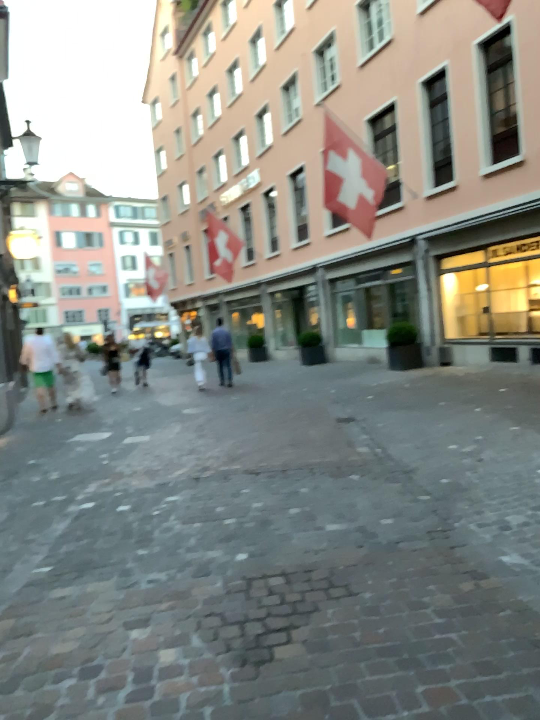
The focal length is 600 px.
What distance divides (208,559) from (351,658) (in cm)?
129

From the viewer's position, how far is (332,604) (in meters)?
2.73

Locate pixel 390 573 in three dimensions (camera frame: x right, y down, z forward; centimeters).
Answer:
(61, 112, 303)

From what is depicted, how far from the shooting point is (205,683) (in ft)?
7.19

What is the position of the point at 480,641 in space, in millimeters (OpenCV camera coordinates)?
(828, 1128, 2350)

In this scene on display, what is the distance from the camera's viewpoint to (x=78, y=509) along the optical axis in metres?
4.59

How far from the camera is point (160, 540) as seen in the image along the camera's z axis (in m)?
3.77

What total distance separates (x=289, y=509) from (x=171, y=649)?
6.09ft

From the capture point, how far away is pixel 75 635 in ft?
8.66

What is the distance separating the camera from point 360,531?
3.68 m

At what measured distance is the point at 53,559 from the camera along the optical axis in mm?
3605

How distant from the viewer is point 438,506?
4.06 metres

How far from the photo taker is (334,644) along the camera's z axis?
239cm

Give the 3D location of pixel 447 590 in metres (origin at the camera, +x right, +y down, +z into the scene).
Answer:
(0.83, 1.11, 2.80)
